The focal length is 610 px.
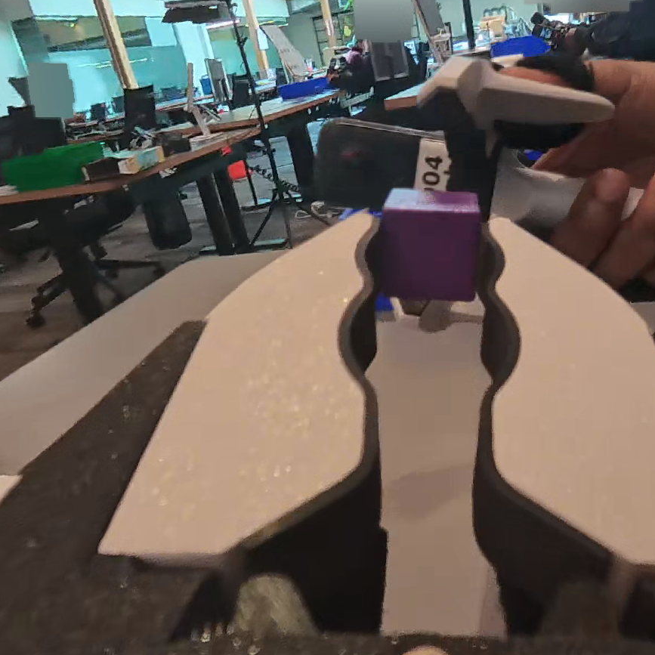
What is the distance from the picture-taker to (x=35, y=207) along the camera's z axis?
2.586m

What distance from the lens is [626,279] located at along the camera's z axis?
0.776 feet

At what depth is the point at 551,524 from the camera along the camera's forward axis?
6.6cm

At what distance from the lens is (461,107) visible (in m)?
0.179

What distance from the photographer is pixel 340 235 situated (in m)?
0.115
